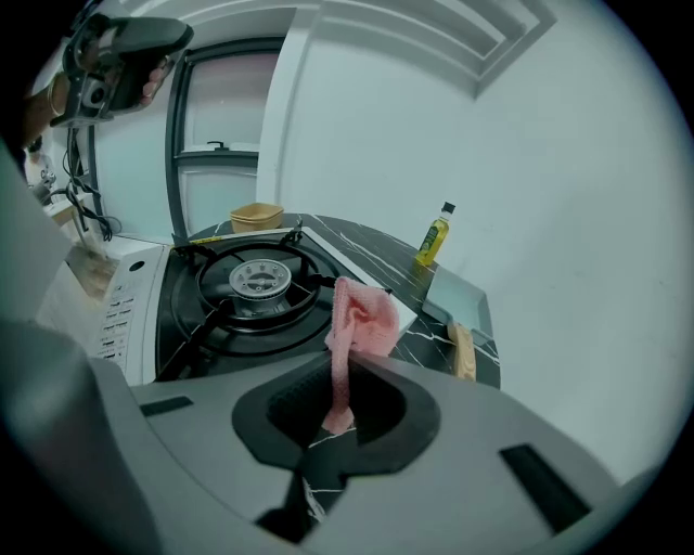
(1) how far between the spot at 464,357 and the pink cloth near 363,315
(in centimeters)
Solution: 16.9 cm
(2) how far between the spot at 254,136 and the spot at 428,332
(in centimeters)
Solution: 144.7 cm
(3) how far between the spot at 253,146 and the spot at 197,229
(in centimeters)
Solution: 90.5 cm
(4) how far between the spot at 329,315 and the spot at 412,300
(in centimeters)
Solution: 25.5 cm
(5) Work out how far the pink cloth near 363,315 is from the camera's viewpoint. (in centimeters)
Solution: 10.9 cm
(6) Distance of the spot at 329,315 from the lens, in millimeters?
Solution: 152 mm
